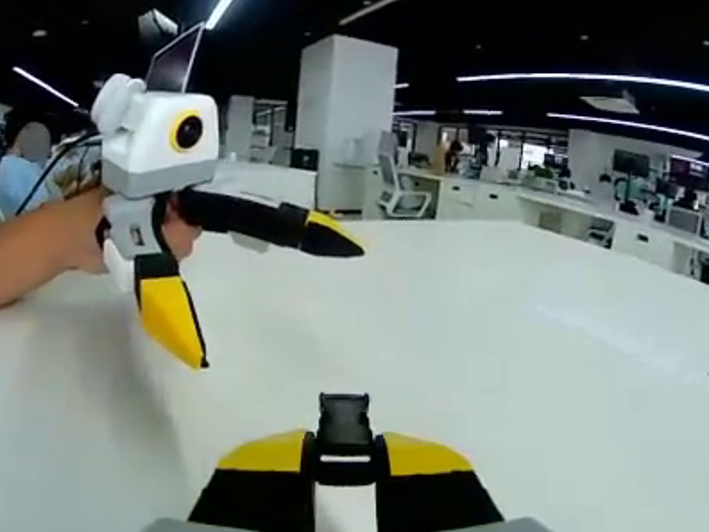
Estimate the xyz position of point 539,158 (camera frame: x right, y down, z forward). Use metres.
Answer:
(2.709, -1.575, 4.906)

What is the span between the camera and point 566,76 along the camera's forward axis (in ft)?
12.875

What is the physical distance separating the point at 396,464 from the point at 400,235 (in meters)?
0.584

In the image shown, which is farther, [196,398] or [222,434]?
[196,398]

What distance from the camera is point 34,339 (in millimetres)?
220

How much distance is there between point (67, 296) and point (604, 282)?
709 millimetres

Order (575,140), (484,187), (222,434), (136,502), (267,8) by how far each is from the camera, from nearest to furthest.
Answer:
(136,502)
(222,434)
(484,187)
(267,8)
(575,140)

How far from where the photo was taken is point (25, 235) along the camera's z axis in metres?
0.222

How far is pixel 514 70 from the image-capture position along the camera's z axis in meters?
4.401

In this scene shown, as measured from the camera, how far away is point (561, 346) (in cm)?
29.2

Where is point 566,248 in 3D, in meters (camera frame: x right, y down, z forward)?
(0.446, -0.039, 0.707)

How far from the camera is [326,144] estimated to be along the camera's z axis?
4617 mm

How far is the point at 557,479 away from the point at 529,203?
9.116 ft

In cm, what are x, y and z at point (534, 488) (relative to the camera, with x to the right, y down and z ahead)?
(8.9, 10.8, 14.7)

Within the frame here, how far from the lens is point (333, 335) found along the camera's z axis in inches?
11.62

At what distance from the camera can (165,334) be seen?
0.149m

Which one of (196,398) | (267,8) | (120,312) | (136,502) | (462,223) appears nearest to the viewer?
(136,502)

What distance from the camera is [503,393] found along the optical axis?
0.746ft

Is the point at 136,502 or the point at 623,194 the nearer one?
the point at 136,502

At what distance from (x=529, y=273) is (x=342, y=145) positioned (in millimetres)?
4486

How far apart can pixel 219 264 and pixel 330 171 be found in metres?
4.440

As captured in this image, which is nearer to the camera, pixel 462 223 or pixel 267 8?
pixel 462 223

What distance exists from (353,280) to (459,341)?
15.7 cm
